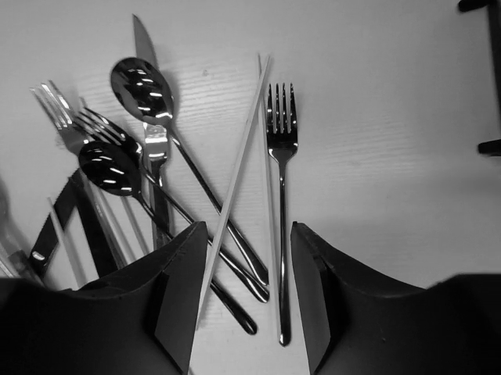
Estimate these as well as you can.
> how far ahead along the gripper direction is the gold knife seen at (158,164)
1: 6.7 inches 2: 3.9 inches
2
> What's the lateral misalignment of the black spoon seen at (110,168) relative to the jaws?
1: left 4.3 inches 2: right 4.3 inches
1
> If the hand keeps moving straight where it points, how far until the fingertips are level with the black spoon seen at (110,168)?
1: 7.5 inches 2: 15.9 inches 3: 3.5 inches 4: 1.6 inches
3
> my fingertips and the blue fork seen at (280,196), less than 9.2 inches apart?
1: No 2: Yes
2
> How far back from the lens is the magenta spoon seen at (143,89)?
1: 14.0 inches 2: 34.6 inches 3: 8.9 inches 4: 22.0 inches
3
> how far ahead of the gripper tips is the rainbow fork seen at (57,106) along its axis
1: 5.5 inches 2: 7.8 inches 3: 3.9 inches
1
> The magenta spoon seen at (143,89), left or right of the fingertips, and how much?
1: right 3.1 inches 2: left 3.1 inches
2
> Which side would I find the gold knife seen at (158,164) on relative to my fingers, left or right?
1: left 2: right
1
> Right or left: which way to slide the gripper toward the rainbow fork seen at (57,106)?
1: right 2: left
2
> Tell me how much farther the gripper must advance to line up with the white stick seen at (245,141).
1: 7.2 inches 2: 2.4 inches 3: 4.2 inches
3
